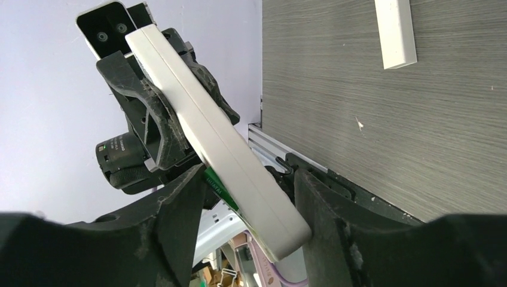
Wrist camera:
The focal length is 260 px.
Question: how much distance between gripper fingers and the green label at (217, 182)
In cm, please. Tell me briefly.
Answer: 3.1 cm.

